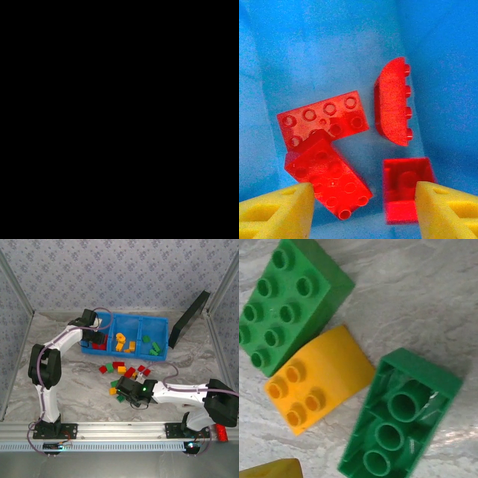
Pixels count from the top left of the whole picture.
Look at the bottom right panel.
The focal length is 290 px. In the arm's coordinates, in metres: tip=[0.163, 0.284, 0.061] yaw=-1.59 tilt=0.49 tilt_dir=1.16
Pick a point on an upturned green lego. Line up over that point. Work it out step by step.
Upturned green lego: pixel (399, 425)
Spot straight below the gripper: (434, 434)
Error right in the picture ≈ -0.014 m
Error up in the picture ≈ 0.002 m
Picture right, in the arm's axes = (cos(yaw), sin(yaw)) = (cos(-1.59), sin(-1.59)) = (-0.019, -1.000)
Picture up, in the arm's axes = (-sin(yaw), cos(yaw)) = (1.000, -0.019)
Move = error right * picture right + error up * picture up = -0.014 * (-0.019, -1.000) + 0.002 * (1.000, -0.019) = (0.002, 0.014) m
New position = tip + move = (0.163, 0.284) + (0.002, 0.014) = (0.165, 0.298) m
Length of the move = sqrt(0.002^2 + 0.014^2) = 0.014 m
Already lined up (within 0.02 m)? 0.014 < 0.02, so yes
